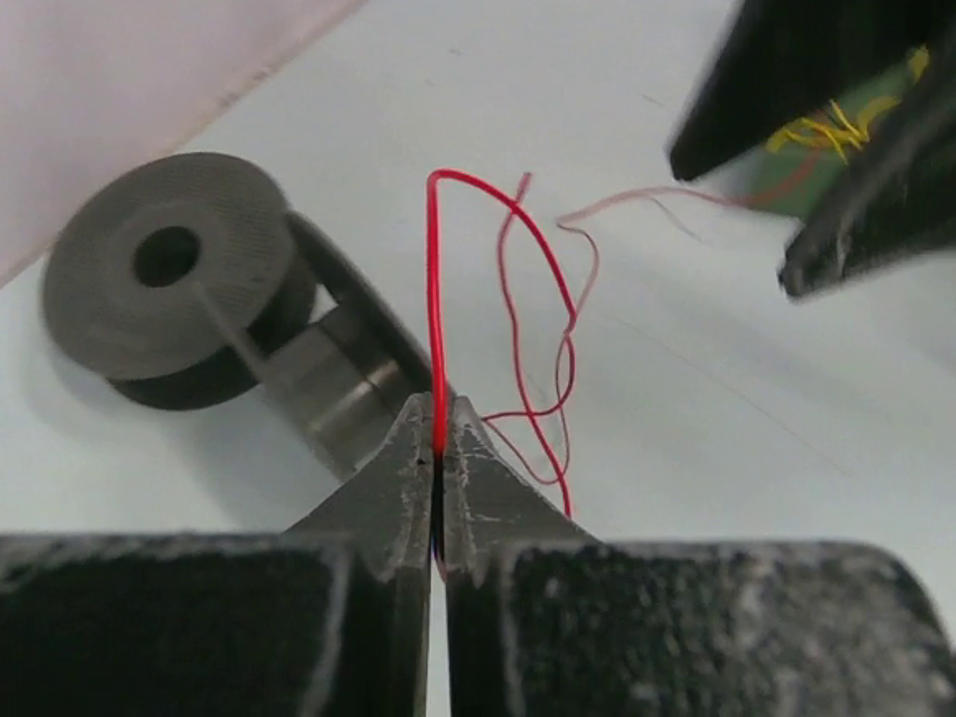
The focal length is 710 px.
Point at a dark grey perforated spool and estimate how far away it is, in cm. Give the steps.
Pixel: (179, 238)
Endpoints: (99, 372), (270, 179)
Apparent size = sqrt((270 - 99)**2 + (372 - 179)**2) = 258 px
Actual size ~ 18.8 cm
Depth = focal length * actual size / apparent size = 710 * 18.8 / 258 = 51.7 cm
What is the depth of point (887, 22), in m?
0.189
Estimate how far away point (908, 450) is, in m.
0.449
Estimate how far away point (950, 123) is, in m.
0.135
